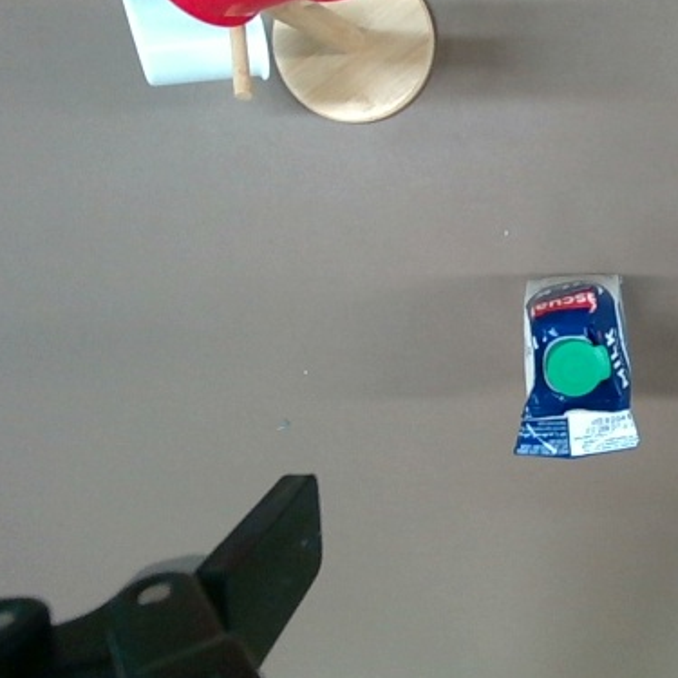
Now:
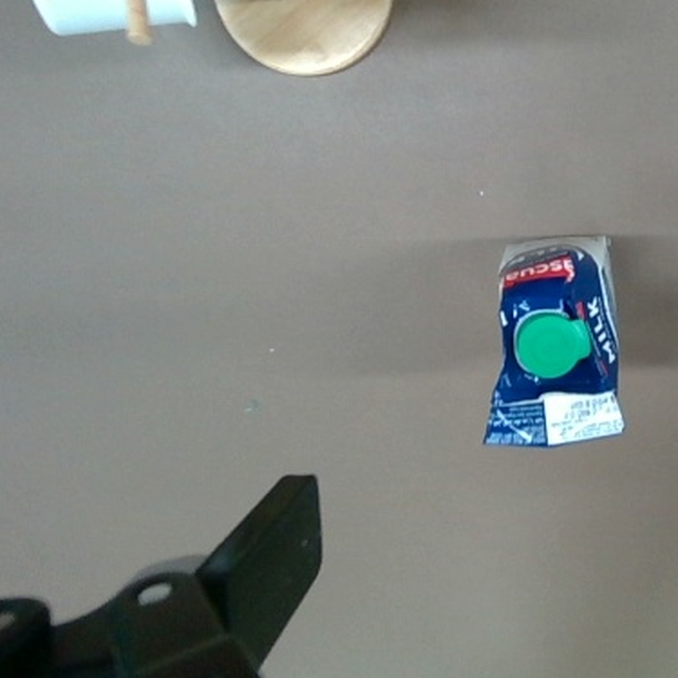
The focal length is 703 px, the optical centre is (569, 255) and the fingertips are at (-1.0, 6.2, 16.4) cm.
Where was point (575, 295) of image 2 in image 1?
[597, 325]
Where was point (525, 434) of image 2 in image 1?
[550, 446]
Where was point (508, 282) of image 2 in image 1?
[539, 312]
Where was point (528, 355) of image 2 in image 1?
[556, 375]
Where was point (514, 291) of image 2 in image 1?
[544, 319]
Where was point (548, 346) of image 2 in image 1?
[574, 368]
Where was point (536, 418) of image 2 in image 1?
[560, 432]
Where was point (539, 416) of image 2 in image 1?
[564, 430]
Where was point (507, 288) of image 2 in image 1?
[537, 316]
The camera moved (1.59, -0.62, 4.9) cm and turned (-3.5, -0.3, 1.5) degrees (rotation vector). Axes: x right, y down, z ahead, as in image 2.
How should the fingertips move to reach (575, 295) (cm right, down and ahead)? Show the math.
Match in image 1: (597, 325)
Lens distortion: small
Corrected for the turn = (597, 325) rotated by (3.5, 0.3, -1.5) degrees = (602, 281)
Disparity in x = 602 - 575 = 27 px
Pixels from centre = 602 - 569 = 33 px
Depth = (focal length * move right - pixels from centre * move ahead) / disparity = (703 * 1.59 - 33 * 4.9) / 27 = (1117.77 - 161.7) / 27 = 956.07 / 27 = 35.4 cm
Right of the camera = (x - centre x) * depth / focal length = (575 - 569) * 35.4 / 703 = 0.3 cm
Down from the camera = (y - centre y) * depth / focal length = (295 - 255) * 35.4 / 703 = 2.0 cm
From the fingertips = (right, down, depth) - fingertips = (0.3, 2.0, 35.4) - (-1.0, 6.2, 16.4) = (1.3, -4.2, 19.0) cm
Between the fingers? no
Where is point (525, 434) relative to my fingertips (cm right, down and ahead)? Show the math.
Match in image 1: (550, 446)
Lens distortion: small
Corrected for the turn = (550, 446) rotated by (3.5, 0.3, -1.5) degrees = (558, 401)
Disparity in x = 558 - 525 = 33 px
Pixels from centre = 558 - 569 = -11 px
Depth = (focal length * move right - pixels from centre * move ahead) / disparity = (703 * 1.59 - (-11) * 4.9) / 33 = (1117.77 - (-53.9)) / 33 = 1171.67 / 33 = 35.5 cm
Right of the camera = (x - centre x) * depth / focal length = (525 - 569) * 35.5 / 703 = -2.2 cm
Down from the camera = (y - centre y) * depth / focal length = (434 - 255) * 35.5 / 703 = 9.0 cm
From the fingertips = (right, down, depth) - fingertips = (-2.2, 9.0, 35.5) - (-1.0, 6.2, 16.4) = (-1.2, 2.8, 19.1) cm
Between the fingers? no
